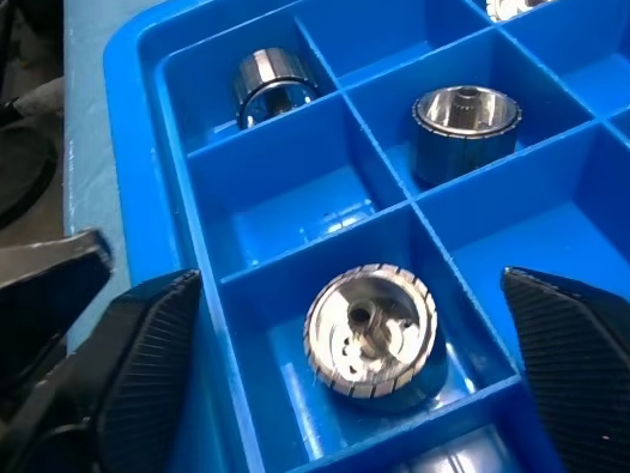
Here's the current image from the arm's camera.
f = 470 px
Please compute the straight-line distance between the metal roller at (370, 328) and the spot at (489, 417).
Approximately 3.4 centimeters
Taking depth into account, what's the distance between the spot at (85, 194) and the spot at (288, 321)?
Approximately 12.2 centimeters
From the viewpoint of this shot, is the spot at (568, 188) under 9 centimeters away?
No
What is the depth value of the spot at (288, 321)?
Approximately 14.5 centimeters
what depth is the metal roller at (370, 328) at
Approximately 12.1 centimeters
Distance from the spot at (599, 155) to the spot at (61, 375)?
Approximately 13.9 centimeters
